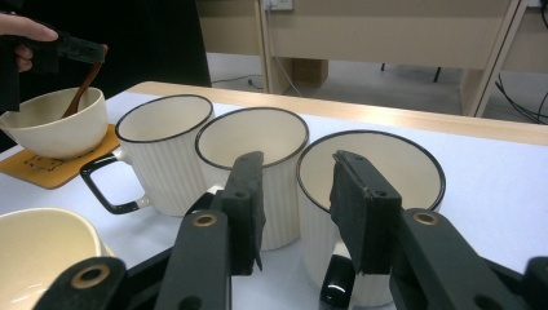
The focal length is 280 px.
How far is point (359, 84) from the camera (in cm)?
211.2
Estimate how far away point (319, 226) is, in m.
0.159
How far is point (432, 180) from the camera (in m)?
0.169
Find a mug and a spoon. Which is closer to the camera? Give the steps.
Mug: at (158, 127), depth ≈ 29.0 cm
Spoon: at (89, 79), depth ≈ 41.8 cm
Comparison: 29.0 < 41.8
Closer to the camera: mug
